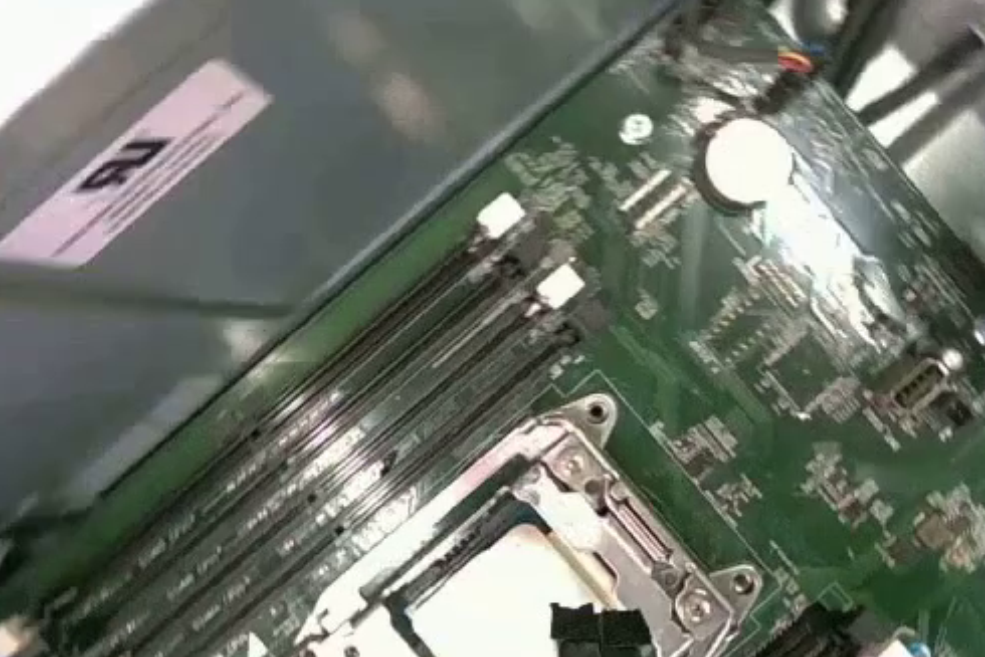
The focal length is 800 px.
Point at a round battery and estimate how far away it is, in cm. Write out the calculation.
Location: (746, 157)
Endpoints: (701, 195), (775, 130)
Size in pixels = sqrt((775 - 701)**2 + (195 - 130)**2) = 98 px
Actual size ~ 2.3 cm
Depth = focal length * actual size / size in pixels = 800 * 2.3 / 98 = 18.8 cm
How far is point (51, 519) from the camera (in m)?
0.193
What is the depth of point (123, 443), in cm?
18.8
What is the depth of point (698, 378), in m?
0.198
